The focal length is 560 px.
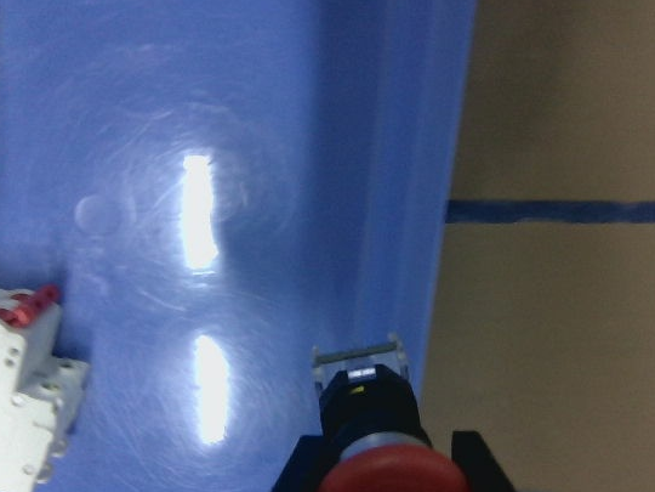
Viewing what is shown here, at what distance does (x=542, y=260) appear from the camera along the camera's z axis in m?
0.256

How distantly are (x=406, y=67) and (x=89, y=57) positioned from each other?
120mm

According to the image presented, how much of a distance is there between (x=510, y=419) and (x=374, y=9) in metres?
0.201

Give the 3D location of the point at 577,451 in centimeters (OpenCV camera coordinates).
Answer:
(13.1, 10.7, 28.6)

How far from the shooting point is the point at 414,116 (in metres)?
0.228

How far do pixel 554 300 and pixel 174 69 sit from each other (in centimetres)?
19.5

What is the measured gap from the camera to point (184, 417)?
0.822 feet

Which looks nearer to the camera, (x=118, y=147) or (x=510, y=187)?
(x=118, y=147)

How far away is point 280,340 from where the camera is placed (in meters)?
0.246

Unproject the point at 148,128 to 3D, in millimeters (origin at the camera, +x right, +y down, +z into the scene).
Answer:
(-69, -45, 219)

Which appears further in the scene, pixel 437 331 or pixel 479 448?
pixel 437 331

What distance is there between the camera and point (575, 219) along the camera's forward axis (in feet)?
0.830

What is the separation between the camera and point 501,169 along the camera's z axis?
0.797 feet

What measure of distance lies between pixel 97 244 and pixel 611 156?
0.733 feet

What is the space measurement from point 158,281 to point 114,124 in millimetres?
64

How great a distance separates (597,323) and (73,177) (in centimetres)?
24.3

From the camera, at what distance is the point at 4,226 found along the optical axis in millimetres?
222

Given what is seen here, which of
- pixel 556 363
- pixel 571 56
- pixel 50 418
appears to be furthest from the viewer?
pixel 556 363

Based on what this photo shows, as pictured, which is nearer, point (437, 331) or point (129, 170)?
point (129, 170)

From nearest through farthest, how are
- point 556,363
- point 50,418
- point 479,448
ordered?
point 479,448 → point 50,418 → point 556,363

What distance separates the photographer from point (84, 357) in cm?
24.0

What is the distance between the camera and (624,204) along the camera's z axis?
254mm

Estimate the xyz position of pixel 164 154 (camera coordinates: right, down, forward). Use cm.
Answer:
(-6.4, -3.5, 22.2)
